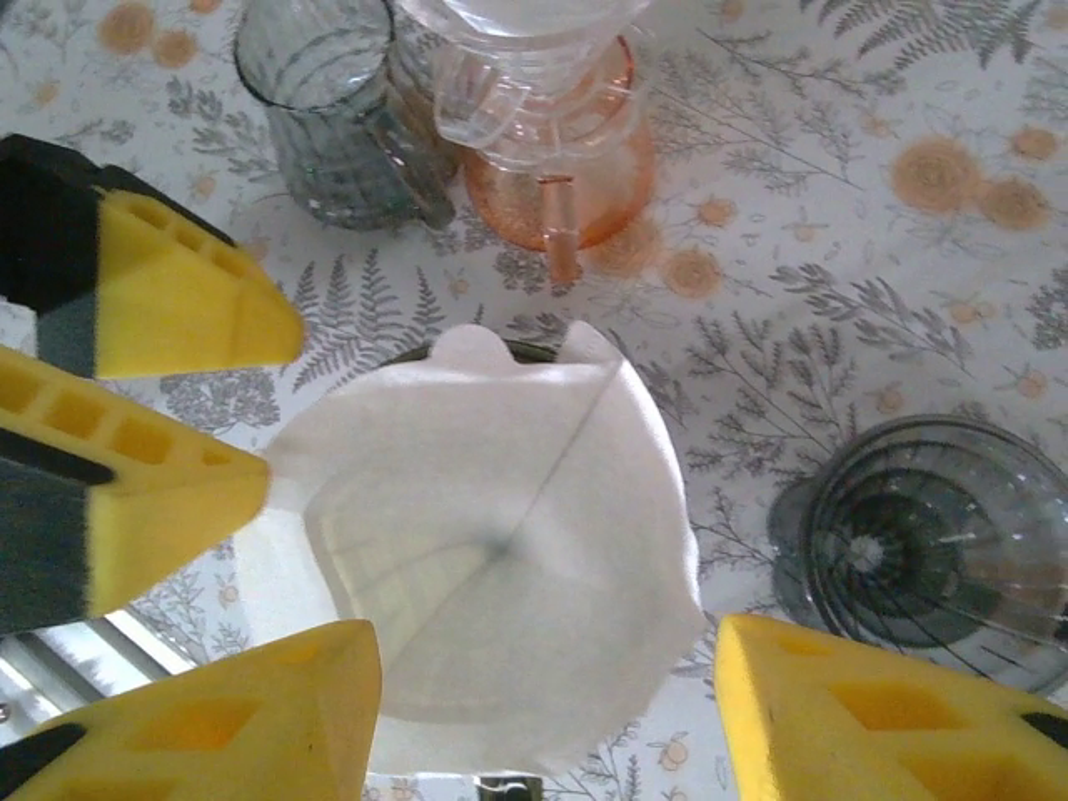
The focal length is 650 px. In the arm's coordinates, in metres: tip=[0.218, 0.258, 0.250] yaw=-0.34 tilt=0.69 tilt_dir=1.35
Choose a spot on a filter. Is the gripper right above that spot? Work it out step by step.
Filter: at (501, 534)
Spot straight below the gripper: (575, 611)
Gap right in the picture: about -0.022 m
Gap up in the picture: about 0.021 m
Picture right, in the arm's axes = (cos(yaw), sin(yaw)) = (cos(-0.34), sin(-0.34)) = (0.943, -0.333)
Picture up, in the arm's axes = (-sin(yaw), cos(yaw)) = (0.333, 0.943)
Move = gap right * picture right + gap up * picture up = -0.022 * (0.943, -0.333) + 0.021 * (0.333, 0.943) = (-0.014, 0.027) m
Target = tip + move = (0.218, 0.258) + (-0.014, 0.027) = (0.204, 0.285) m
Distance to move = sqrt((-0.014)^2 + 0.027^2) = 0.030 m
Lined up (within 0.02 m)? 0.030 >= 0.02, so no
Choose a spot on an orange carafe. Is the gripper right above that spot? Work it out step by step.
Orange carafe: at (551, 184)
Spot straight below the gripper: (575, 611)
Gap right in the picture: about -0.009 m
Gap up in the picture: about 0.176 m
Picture right, in the arm's axes = (cos(yaw), sin(yaw)) = (cos(-0.34), sin(-0.34)) = (0.943, -0.333)
Picture up, in the arm's axes = (-sin(yaw), cos(yaw)) = (0.333, 0.943)
Move = gap right * picture right + gap up * picture up = -0.009 * (0.943, -0.333) + 0.176 * (0.333, 0.943) = (0.050, 0.169) m
Target = tip + move = (0.218, 0.258) + (0.050, 0.169) = (0.268, 0.427) m
Distance to move = sqrt(0.050^2 + 0.169^2) = 0.176 m
Lined up (within 0.02 m)? 0.176 >= 0.02, so no
